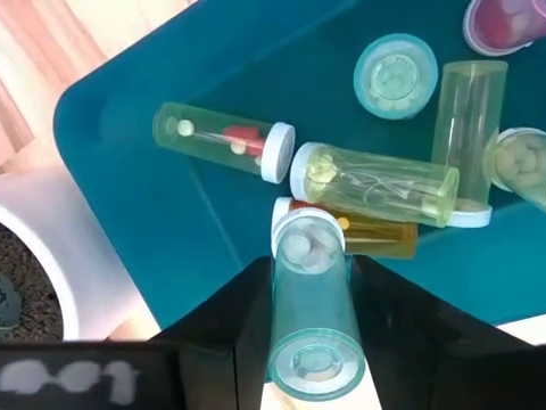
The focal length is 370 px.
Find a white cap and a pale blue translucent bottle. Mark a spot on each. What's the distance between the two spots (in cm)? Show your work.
White cap: at (278, 149), depth ≈ 15.3 cm
Pale blue translucent bottle: at (316, 353), depth ≈ 8.1 cm
Offset in the image plane ≈ 5.7 cm
Depth offset = 15.3 - 8.1 = 7.2 cm
Distance = √(offset in the image plane² + depth offset²) = √(5.7² + 7.2²) = 9.2 cm
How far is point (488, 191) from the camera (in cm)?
14.6
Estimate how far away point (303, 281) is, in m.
0.094
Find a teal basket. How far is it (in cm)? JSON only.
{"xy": [250, 58], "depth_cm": 16.4}
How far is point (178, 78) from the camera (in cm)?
15.1
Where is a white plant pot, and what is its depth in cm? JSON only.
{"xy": [33, 201], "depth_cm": 14.8}
